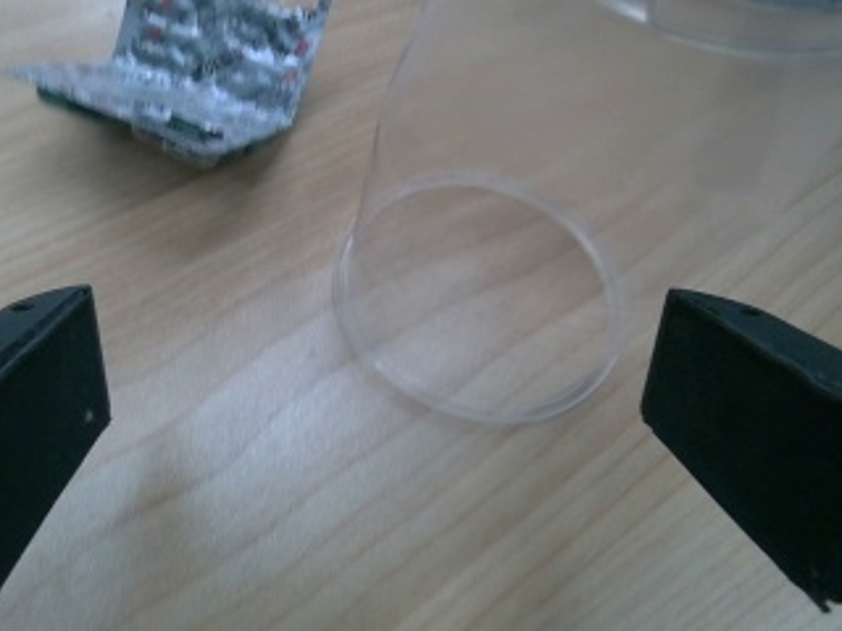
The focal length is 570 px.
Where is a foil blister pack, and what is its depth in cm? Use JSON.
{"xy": [201, 80], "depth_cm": 16.0}
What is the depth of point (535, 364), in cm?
13.5
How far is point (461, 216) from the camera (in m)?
0.152
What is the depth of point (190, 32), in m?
0.158
